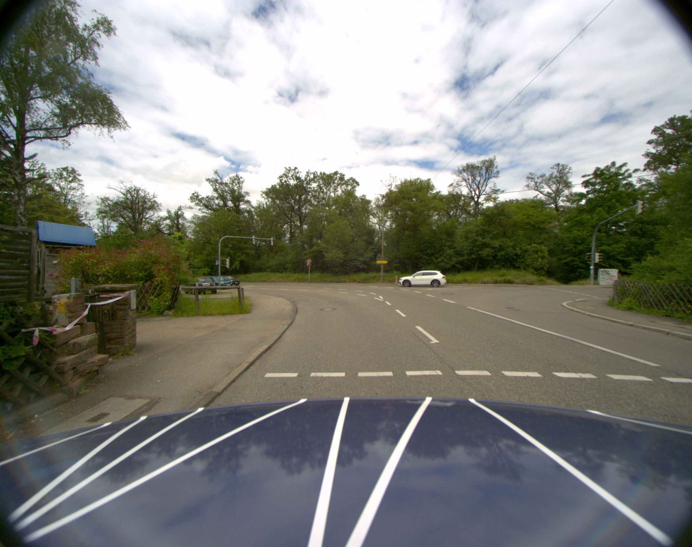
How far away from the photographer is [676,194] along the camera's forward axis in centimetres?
1058

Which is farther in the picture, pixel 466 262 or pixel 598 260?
pixel 466 262

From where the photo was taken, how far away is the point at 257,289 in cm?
2853

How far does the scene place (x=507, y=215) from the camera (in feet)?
90.5

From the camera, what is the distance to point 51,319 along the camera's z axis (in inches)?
116

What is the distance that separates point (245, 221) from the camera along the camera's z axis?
51881 mm

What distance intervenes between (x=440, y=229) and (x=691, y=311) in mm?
25511

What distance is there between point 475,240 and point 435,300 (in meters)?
19.0

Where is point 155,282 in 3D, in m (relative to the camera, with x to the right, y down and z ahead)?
(-6.03, 0.19, 7.66)

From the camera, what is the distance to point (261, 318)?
28.4 feet

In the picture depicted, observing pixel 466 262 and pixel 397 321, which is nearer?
pixel 397 321

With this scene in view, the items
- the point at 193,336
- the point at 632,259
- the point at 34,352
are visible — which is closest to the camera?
the point at 34,352

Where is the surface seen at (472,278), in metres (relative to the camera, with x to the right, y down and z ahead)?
(13.97, 0.24, 27.11)

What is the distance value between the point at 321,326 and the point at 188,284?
507cm

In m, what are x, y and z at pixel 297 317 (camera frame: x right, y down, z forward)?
(-1.94, 1.61, 9.46)

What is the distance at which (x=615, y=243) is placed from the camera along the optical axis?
25267mm

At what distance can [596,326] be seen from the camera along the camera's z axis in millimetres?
7573

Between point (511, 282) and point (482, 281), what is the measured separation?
263 cm

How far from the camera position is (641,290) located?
8857 millimetres

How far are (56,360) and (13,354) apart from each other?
0.53 metres

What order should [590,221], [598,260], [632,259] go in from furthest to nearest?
1. [590,221]
2. [632,259]
3. [598,260]

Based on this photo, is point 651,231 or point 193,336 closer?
point 193,336

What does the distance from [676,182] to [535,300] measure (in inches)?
293
